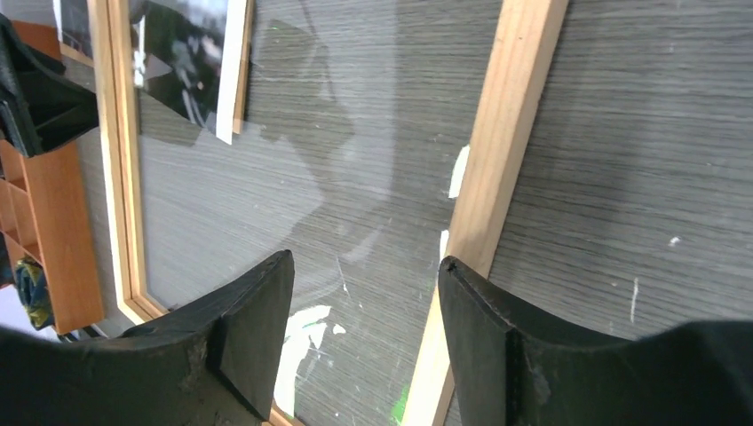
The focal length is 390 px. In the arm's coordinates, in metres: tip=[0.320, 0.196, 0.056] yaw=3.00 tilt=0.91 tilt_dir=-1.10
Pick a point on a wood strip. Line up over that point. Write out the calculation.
Wood strip: at (529, 24)
Going straight down, the gripper lands at: (419, 242)
Offset right in the image: about 0.050 m
Offset up in the image: about 0.085 m
Image right, in the arm's axes = (cos(yaw), sin(yaw)) = (cos(3.00), sin(3.00)) = (-0.990, 0.141)
Image up, in the arm's axes = (-sin(yaw), cos(yaw)) = (-0.141, -0.990)
Move = offset right * image right + offset up * image up = 0.050 * (-0.990, 0.141) + 0.085 * (-0.141, -0.990) = (-0.061, -0.077) m
Goal = tip + move = (0.320, 0.196) + (-0.061, -0.077) = (0.259, 0.119) m
Distance to move = sqrt((-0.061)^2 + (-0.077)^2) = 0.098 m
Lined up before moving (within 0.02 m)? 0.098 >= 0.02, so no
